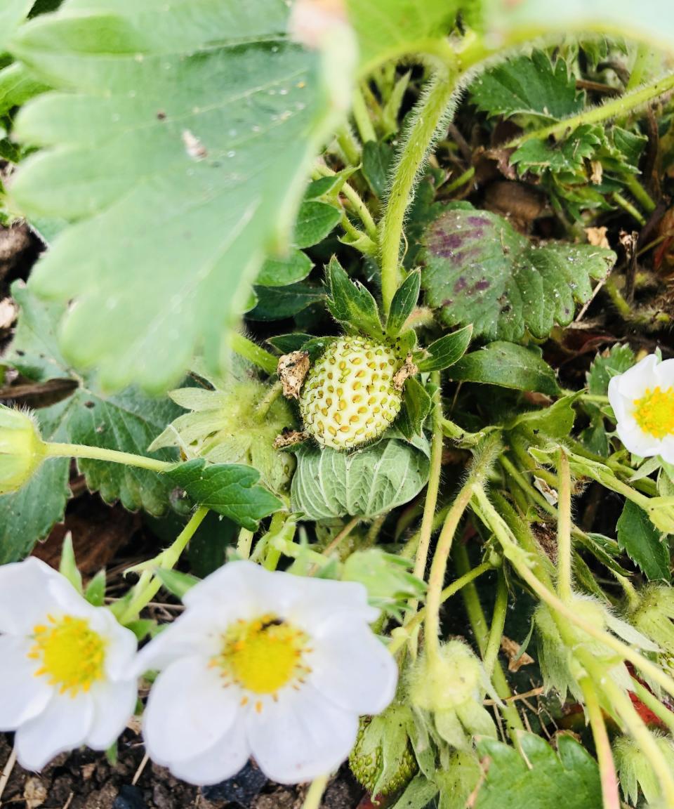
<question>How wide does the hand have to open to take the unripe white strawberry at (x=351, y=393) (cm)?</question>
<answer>~1.5 cm.</answer>
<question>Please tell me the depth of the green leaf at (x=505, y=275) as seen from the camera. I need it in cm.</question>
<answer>~20.8 cm.</answer>
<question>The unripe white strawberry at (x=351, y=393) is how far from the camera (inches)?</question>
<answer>~6.9 in.</answer>
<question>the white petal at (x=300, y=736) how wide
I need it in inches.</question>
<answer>~0.6 in.</answer>
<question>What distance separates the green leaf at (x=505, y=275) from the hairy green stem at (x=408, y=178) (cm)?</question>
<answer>~4.4 cm.</answer>
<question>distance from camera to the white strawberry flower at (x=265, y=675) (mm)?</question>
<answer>~154 mm.</answer>
